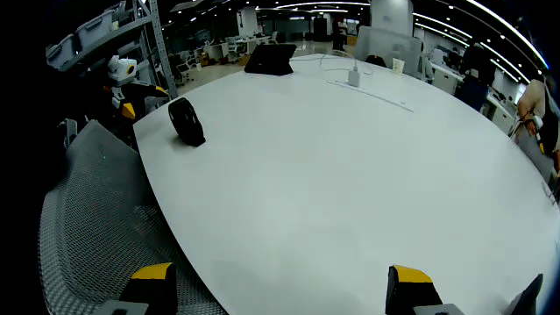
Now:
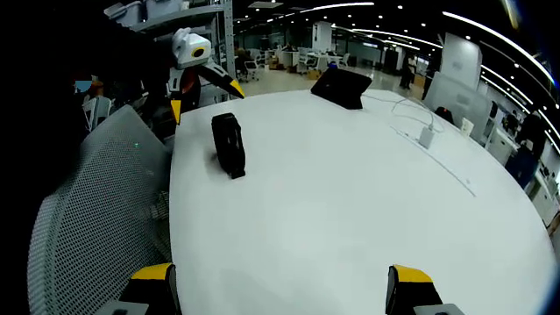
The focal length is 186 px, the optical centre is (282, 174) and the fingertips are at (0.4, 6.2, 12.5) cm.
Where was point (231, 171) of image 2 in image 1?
[193, 143]
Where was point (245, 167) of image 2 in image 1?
[205, 135]
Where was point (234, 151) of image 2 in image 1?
[192, 125]
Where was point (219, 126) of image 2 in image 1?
[176, 108]
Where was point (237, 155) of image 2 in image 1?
[195, 129]
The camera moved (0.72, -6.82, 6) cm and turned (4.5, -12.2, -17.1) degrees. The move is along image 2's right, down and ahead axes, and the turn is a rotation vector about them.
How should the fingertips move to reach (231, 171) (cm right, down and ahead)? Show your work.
Same point in image 1: (193, 143)
Lens distortion: too large to triangulate
Depth by eye ≈ 29.4 cm
Right of the camera ≈ -8.2 cm
Down from the camera ≈ -0.6 cm
From the fingertips = (right, down, depth) - fingertips = (-8.2, -0.6, 29.4) - (0.4, 6.2, 12.5) = (-8.6, -6.8, 16.9) cm
Is that point where the fingertips would close? no
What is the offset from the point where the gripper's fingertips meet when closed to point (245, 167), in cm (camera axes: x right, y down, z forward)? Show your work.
Same point in image 1: (205, 135)
Lens distortion: too large to triangulate
Depth by eye ≈ 31.5 cm
Right of the camera = (x - centre x) · depth / focal length = (245 - 282) · 31.5 / 186 = -6.3 cm
Down from the camera = (y - centre y) · depth / focal length = (167 - 174) · 31.5 / 186 = -1.2 cm
From the fingertips = (right, down, depth) - fingertips = (-6.3, -1.2, 31.5) - (0.4, 6.2, 12.5) = (-6.7, -7.4, 19.0) cm
Is that point where the fingertips would close? no
